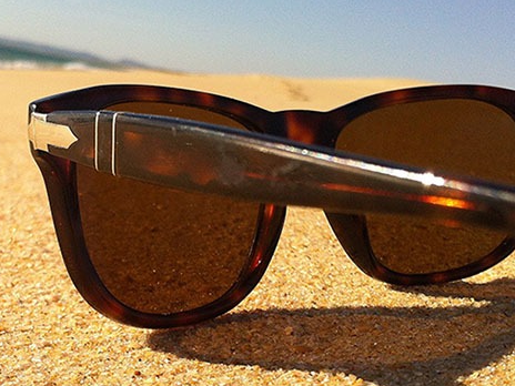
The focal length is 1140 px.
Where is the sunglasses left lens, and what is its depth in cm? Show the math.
Position in the image: (164, 233)
Edge pixels: (84, 166), (222, 295)
Size in pixels = sqrt((222 - 84)^2 + (295 - 166)^2) = 189 px
Physical size: about 4.4 cm
Distance = focal length * physical size / size in pixels = 1140 * 4.4 / 189 = 26.5 cm
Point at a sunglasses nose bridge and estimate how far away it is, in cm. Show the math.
Position in the image: (304, 127)
Edge pixels: (280, 115), (324, 135)
Size in pixels = sqrt((324 - 280)^2 + (135 - 115)^2) = 48 px
Physical size: about 1.1 cm
Distance = focal length * physical size / size in pixels = 1140 * 1.1 / 48 = 26.1 cm
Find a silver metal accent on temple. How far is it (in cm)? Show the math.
Position in the image: (114, 143)
Edge pixels: (113, 174), (114, 113)
Size in pixels = sqrt((114 - 113)^2 + (174 - 113)^2) = 61 px
Physical size: about 1.1 cm
Distance = focal length * physical size / size in pixels = 1140 * 1.1 / 61 = 20.6 cm
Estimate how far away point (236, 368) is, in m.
0.245
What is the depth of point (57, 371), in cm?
24.7
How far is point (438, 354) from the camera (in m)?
0.250
